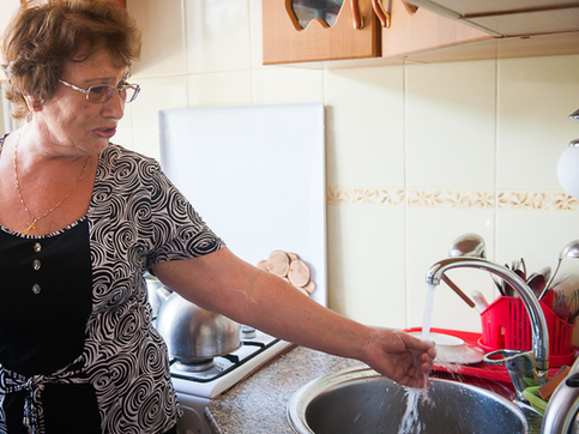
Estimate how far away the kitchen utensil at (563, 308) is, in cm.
140.5
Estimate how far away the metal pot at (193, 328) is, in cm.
144.4
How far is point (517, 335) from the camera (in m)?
1.402
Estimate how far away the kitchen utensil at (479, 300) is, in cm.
152.5
